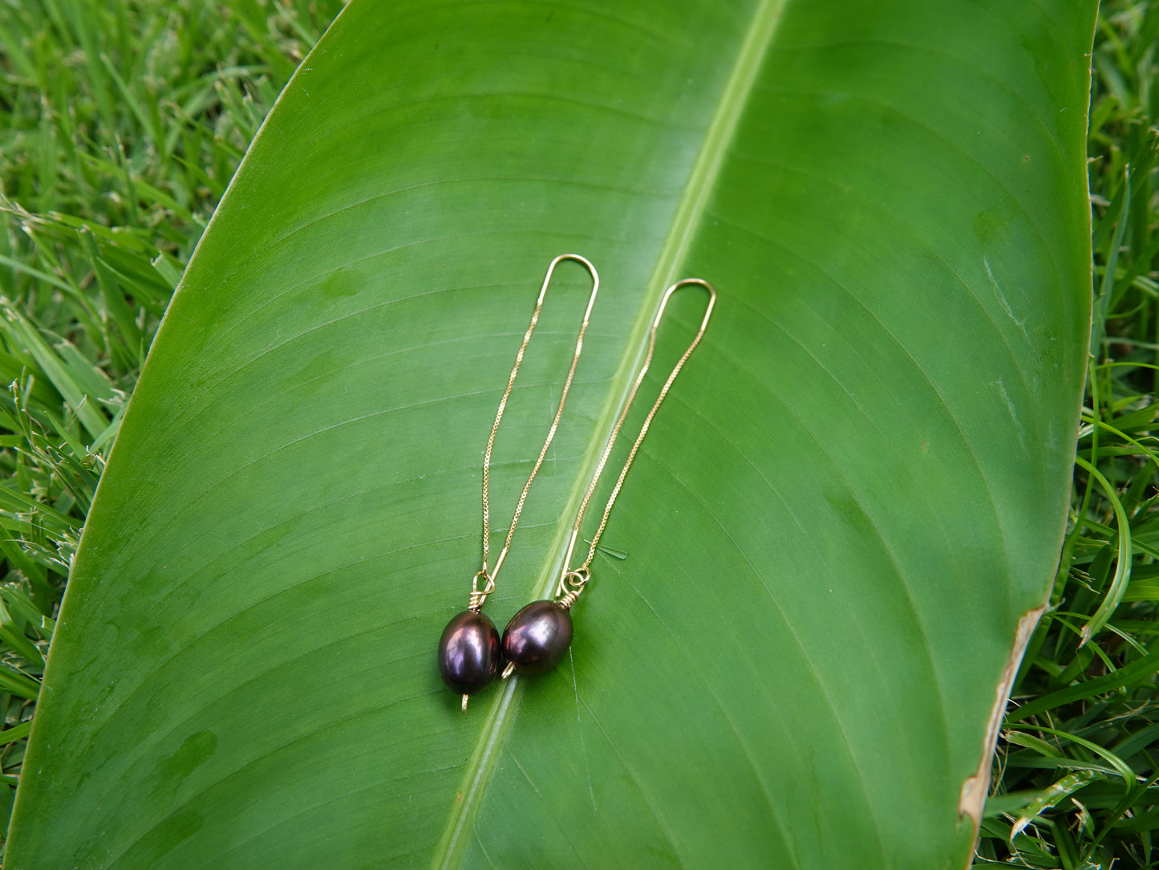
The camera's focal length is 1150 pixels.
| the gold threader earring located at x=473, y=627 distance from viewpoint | 12.8 cm. |
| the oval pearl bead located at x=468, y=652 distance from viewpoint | 12.6 cm. |
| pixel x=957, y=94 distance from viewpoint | 14.1 cm. |
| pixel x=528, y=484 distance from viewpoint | 14.1 cm. |
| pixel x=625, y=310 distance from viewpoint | 15.1 cm. |
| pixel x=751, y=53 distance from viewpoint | 15.6 cm. |
